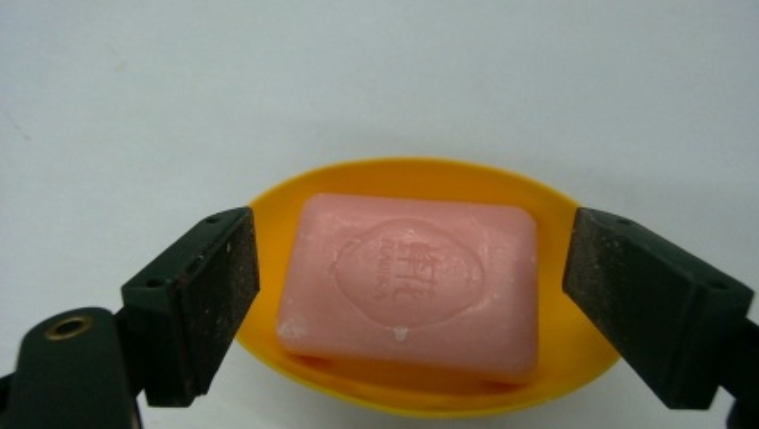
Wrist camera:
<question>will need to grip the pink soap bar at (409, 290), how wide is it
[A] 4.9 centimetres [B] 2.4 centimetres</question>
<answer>[A]</answer>
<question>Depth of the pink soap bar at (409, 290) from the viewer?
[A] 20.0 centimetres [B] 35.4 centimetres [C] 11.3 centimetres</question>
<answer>[C]</answer>
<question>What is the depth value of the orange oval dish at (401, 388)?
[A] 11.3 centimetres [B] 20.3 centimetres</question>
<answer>[A]</answer>
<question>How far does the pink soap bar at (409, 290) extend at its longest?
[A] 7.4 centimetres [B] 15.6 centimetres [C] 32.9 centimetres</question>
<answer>[A]</answer>
